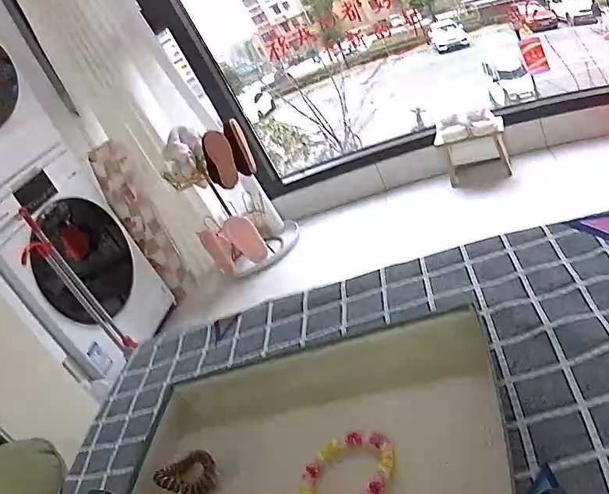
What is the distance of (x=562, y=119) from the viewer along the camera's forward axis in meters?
1.75

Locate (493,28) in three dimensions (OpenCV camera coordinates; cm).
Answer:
(74.2, -94.4, 172.8)

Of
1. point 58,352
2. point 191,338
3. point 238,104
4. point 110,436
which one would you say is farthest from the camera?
point 238,104

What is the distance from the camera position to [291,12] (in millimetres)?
1862

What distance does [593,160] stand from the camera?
5.241 ft

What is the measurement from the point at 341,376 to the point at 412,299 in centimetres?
10.8

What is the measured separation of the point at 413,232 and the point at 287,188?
2.391 feet

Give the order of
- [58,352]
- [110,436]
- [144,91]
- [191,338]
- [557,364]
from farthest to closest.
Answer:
[144,91], [58,352], [191,338], [110,436], [557,364]

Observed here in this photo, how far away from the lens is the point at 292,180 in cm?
220.1

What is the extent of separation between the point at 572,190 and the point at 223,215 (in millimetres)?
1420

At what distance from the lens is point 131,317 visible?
1791 mm

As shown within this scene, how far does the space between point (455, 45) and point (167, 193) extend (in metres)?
1.35

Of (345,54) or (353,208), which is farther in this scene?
(353,208)

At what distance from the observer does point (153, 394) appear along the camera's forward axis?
1.647 feet

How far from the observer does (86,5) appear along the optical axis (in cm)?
172.6

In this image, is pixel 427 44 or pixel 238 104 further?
pixel 238 104

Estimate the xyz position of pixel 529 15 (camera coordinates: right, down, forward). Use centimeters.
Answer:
(88.3, -100.7, 165.7)

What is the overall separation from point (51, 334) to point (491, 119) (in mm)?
1766

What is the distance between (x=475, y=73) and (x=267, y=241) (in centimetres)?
116.4

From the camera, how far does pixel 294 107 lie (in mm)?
2093

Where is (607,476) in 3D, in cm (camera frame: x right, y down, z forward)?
(17.5, 12.1, 21.0)

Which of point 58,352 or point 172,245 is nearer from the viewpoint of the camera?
point 58,352

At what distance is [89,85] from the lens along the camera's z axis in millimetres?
1914
